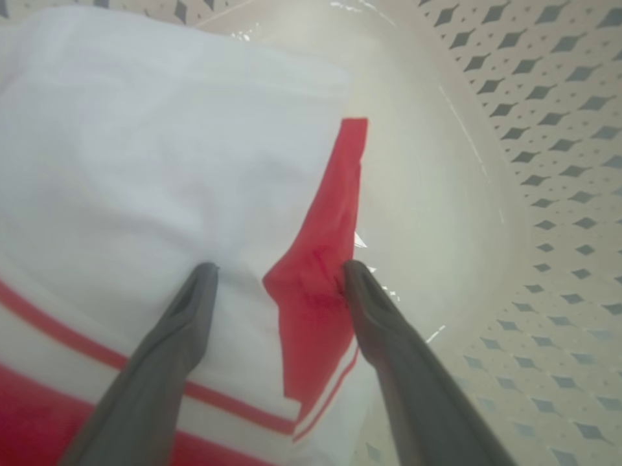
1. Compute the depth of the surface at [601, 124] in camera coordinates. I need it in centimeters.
About 10.5 centimeters.
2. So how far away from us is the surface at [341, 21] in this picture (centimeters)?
Maybe 14.1 centimeters.
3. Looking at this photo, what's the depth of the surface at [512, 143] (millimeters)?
That's 133 millimeters.
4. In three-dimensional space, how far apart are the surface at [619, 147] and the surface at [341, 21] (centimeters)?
~11.4 centimeters
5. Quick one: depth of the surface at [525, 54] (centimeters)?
It's about 11.0 centimeters away.
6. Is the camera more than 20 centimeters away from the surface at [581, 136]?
no
